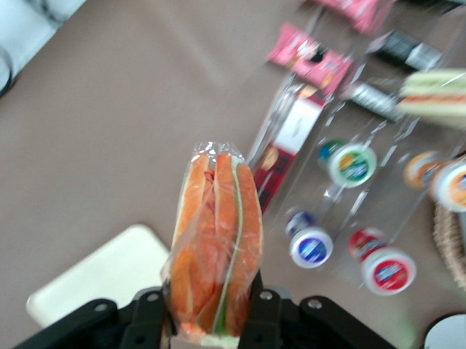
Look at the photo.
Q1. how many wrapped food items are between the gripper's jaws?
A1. Just one.

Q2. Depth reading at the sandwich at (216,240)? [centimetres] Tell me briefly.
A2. 13.9 centimetres from the camera.

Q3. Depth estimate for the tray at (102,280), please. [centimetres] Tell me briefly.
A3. 63.5 centimetres, roughly.

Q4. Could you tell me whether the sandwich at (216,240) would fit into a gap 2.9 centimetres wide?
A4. No

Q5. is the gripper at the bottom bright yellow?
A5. No, it's black.

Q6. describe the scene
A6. A black gripper is at the bottom of the view, with an orange-looking food item in clear wrap between its jaws. On the brownish-grey surface there's a clear organizer with small packets and round tubs to the right, and a pale flat item to the left. Another sandwich-like item and part of a woven basket show at the right edge.

